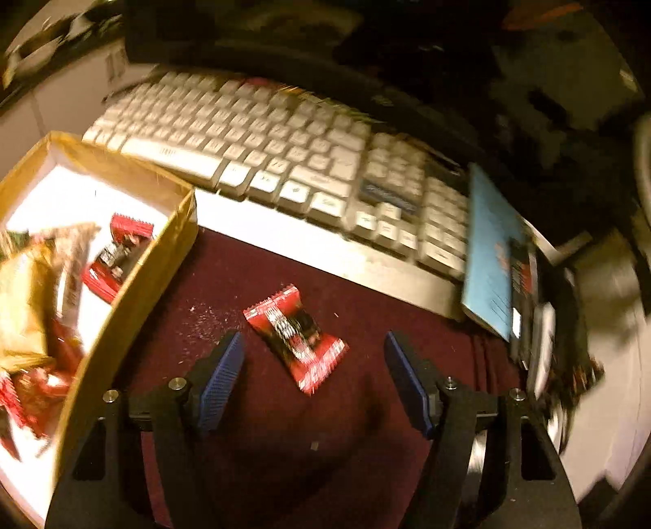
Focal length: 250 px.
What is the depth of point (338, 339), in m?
0.143
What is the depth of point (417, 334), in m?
0.172
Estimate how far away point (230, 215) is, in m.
0.172
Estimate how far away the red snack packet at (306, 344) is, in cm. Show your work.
True size ≈ 5.6 cm
Endpoints: (270, 298), (329, 374)
Apparent size = √((329 - 270)² + (374 - 298)²) = 96 px
Distance = focal length × true size / apparent size = 250 × 5.6 / 96 = 14.6 cm
